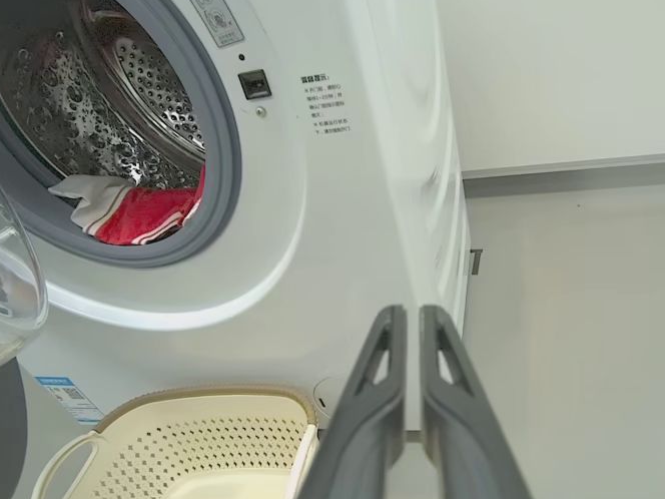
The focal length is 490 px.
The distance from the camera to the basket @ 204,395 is 586 mm.
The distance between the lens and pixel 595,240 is 821 mm.
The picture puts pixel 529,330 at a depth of 686 mm.
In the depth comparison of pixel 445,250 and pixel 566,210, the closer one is pixel 445,250.
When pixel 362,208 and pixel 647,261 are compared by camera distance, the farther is pixel 647,261.
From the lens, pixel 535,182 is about 1059 mm away.
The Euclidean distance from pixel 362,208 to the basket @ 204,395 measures 319 mm.
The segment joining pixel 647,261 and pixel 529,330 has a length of 245 mm.
